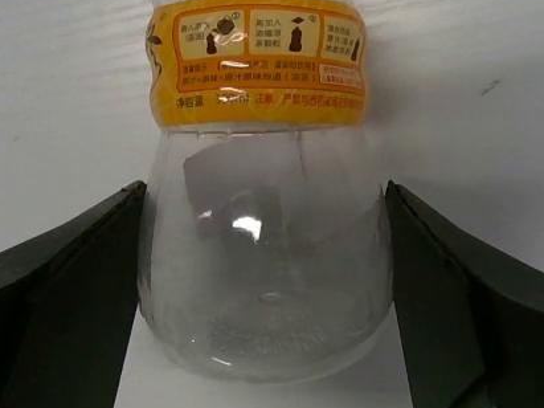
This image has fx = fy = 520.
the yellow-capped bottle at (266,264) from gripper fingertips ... 3 cm
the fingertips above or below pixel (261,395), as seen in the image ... above
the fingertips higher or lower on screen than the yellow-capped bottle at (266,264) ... higher
